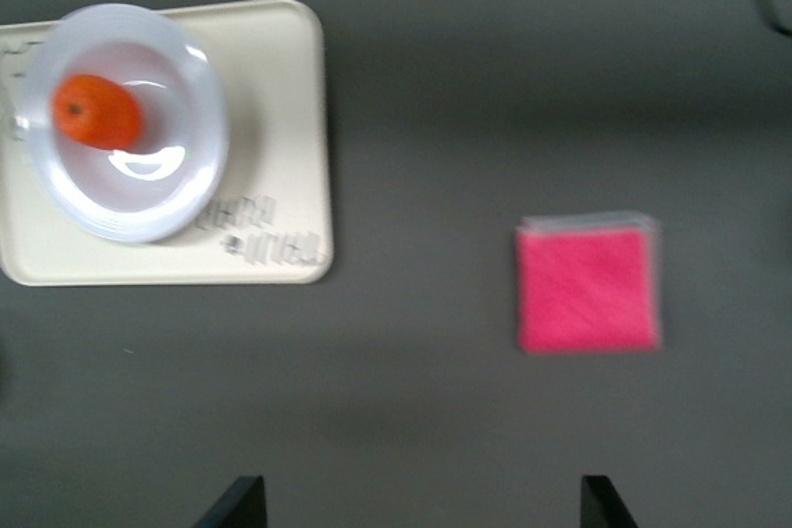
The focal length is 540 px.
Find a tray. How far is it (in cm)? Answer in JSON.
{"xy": [260, 232], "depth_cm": 54.3}
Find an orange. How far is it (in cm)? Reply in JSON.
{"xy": [97, 111], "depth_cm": 48.3}
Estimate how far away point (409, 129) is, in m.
0.510
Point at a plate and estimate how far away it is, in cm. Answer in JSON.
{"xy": [136, 195], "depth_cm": 55.9}
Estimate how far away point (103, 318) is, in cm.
58.9
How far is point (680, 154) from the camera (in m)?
0.476
